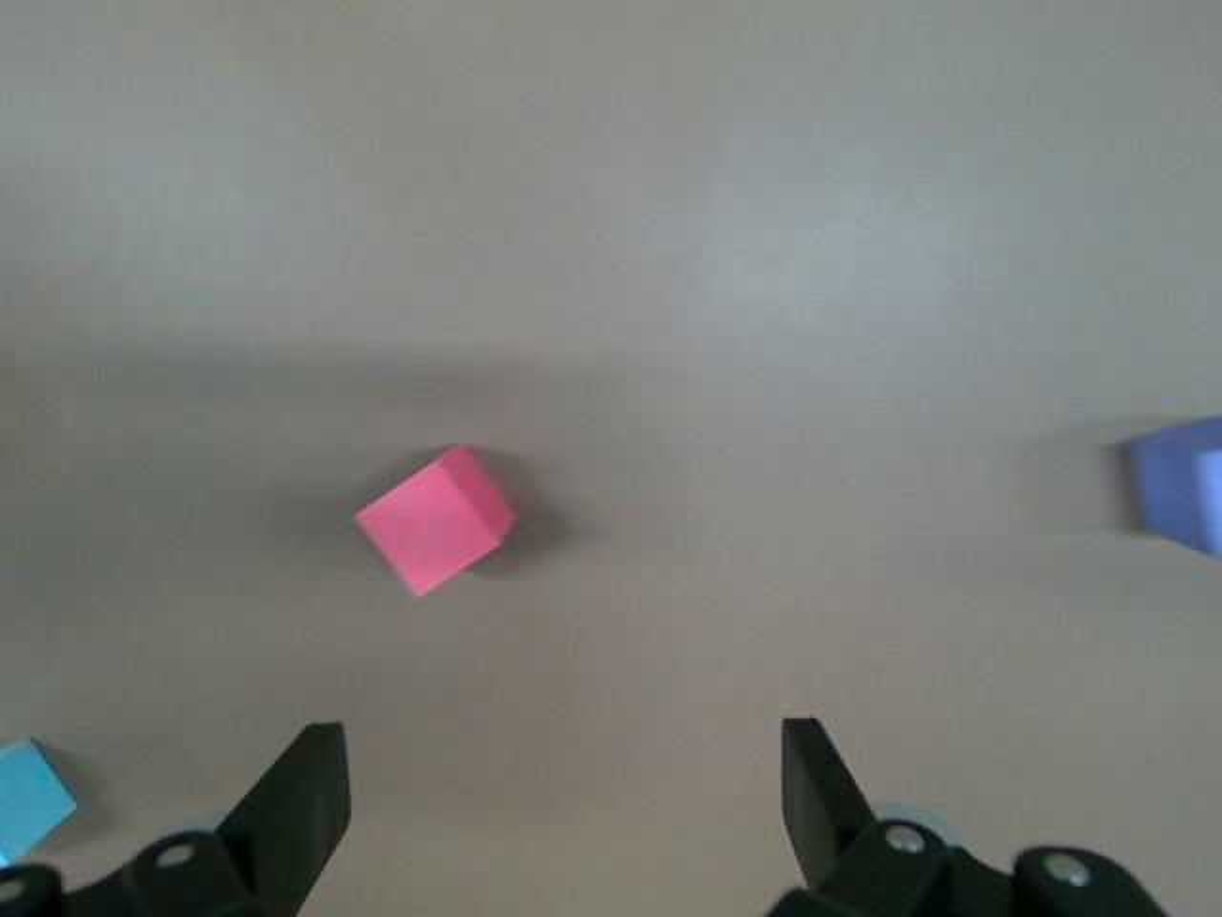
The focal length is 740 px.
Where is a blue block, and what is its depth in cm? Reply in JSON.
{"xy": [1177, 463], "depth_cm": 41.2}
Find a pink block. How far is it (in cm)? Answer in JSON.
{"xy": [447, 514], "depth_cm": 41.3}
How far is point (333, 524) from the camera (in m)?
0.480
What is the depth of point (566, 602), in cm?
48.5
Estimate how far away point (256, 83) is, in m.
0.425
